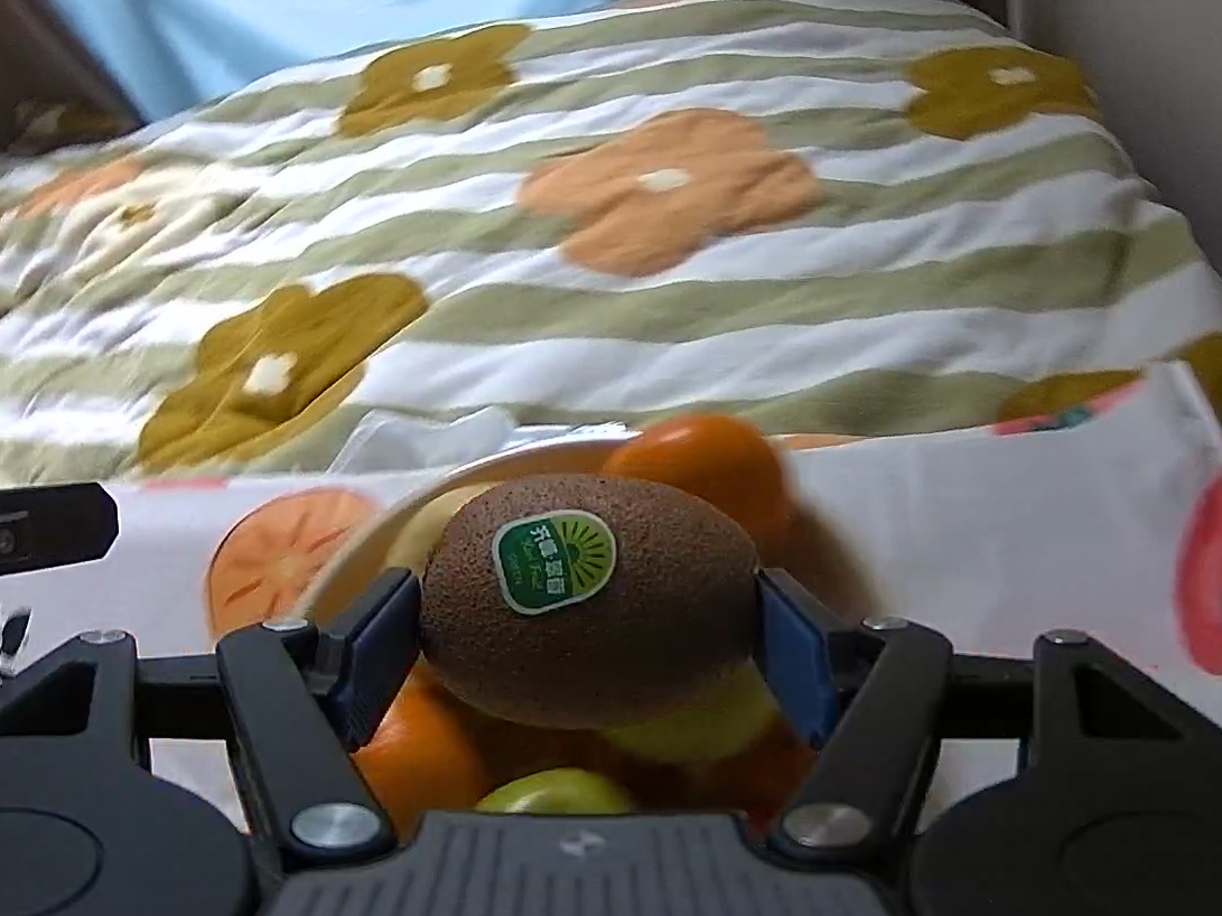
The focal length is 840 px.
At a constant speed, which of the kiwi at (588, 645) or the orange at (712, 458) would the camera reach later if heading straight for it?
the orange
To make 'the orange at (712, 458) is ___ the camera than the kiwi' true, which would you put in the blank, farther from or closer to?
farther from
